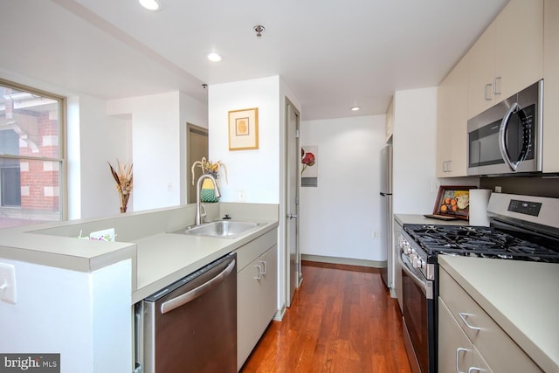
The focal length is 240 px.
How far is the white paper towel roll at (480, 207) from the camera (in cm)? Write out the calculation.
Opposite edges: (480, 188), (478, 225)
Real span ≈ 28.5 cm
Span in the image = √((480 − 478)² + (225 − 188)²) = 37 px
Distance = focal length × real span / span in the image = 240 × 28.5 / 37 = 184.9 cm
